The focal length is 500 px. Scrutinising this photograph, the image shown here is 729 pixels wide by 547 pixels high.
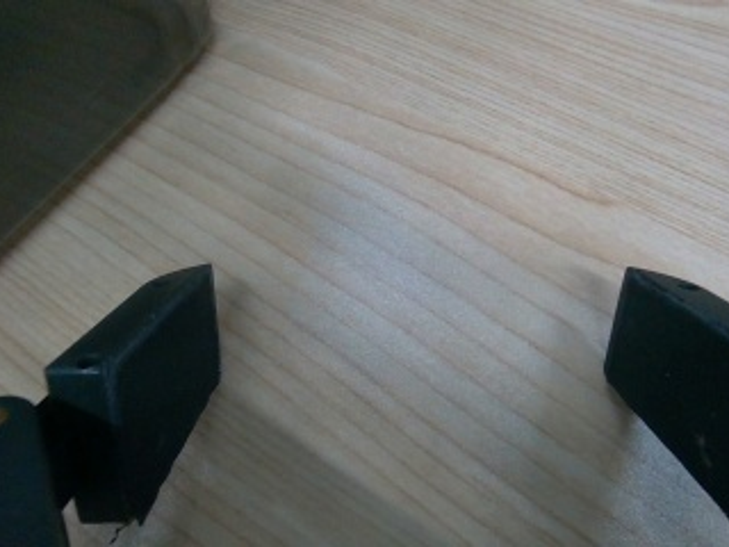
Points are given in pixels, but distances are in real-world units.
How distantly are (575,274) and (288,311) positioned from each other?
6.4cm

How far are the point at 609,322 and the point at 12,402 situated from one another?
10.7cm

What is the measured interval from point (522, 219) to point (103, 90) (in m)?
0.12

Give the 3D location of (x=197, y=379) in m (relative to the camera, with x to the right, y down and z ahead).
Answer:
(-0.027, 0.017, 0.081)

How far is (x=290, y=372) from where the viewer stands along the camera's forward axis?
3.98 inches

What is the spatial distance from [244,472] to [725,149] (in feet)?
0.46

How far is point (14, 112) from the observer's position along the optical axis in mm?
134

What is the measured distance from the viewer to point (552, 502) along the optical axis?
0.09m

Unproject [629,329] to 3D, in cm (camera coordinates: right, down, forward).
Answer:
(4.5, 0.9, 8.3)

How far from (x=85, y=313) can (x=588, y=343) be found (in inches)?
4.26

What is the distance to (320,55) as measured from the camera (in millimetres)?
145

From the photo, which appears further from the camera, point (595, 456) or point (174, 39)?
point (174, 39)

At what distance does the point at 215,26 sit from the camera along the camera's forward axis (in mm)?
152

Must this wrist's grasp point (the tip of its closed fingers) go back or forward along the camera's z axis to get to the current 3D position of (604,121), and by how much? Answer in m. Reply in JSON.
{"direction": "forward", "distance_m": 0.020}

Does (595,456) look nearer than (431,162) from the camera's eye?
Yes

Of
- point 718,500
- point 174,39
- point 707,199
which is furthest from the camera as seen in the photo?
point 174,39

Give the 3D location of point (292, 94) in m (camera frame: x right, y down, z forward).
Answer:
(-0.020, -0.050, 0.138)

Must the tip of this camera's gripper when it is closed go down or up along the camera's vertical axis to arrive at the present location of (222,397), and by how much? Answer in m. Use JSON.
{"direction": "down", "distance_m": 0.018}

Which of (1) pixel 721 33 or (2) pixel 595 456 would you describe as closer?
(2) pixel 595 456

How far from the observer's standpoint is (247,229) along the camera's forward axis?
0.12 meters

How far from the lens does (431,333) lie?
105mm

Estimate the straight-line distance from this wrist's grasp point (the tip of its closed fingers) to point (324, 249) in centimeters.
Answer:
2.2

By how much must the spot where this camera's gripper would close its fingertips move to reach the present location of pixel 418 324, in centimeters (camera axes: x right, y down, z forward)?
(0.3, 0.5, -0.6)

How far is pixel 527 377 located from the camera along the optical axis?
0.330 ft

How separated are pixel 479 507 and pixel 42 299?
101mm

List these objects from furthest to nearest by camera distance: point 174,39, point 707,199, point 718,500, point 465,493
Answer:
1. point 174,39
2. point 707,199
3. point 465,493
4. point 718,500

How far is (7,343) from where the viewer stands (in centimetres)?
10.4
